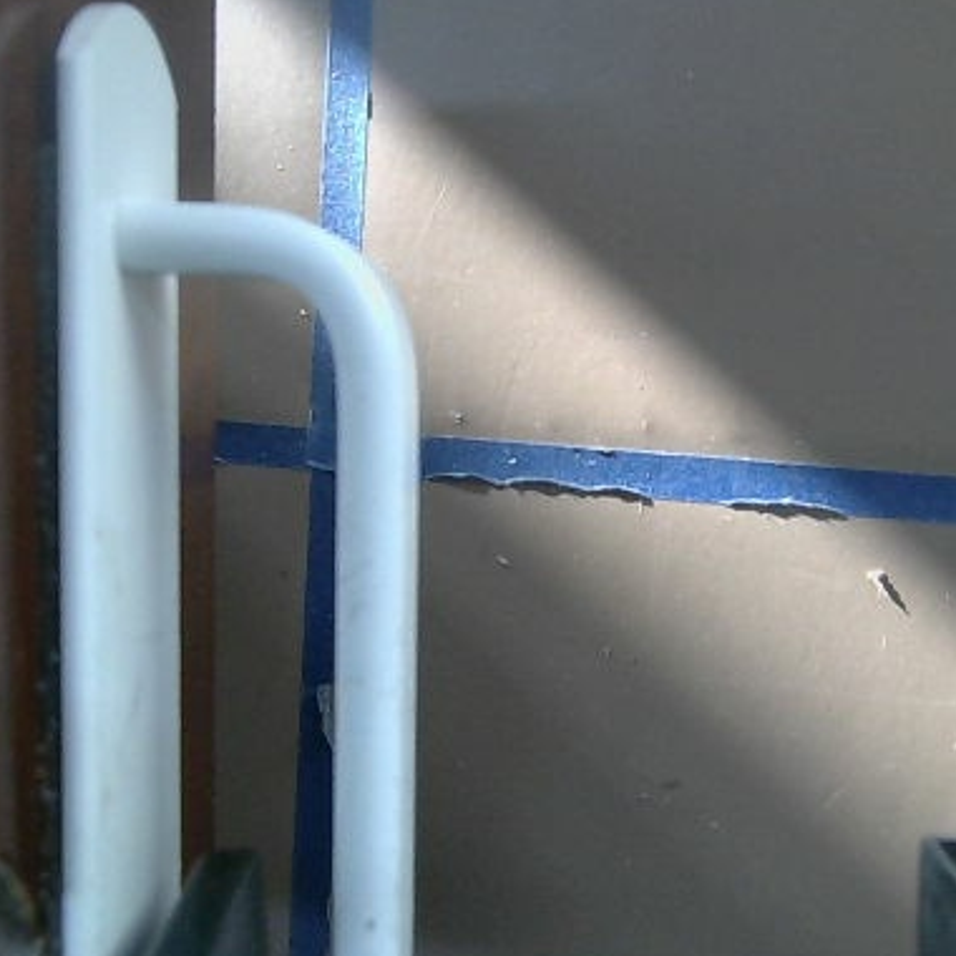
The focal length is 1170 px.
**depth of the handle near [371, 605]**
4.8 inches.

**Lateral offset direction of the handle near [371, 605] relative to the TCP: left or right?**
Left.

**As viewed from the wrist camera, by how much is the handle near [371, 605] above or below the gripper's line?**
Up by 1.8 inches.

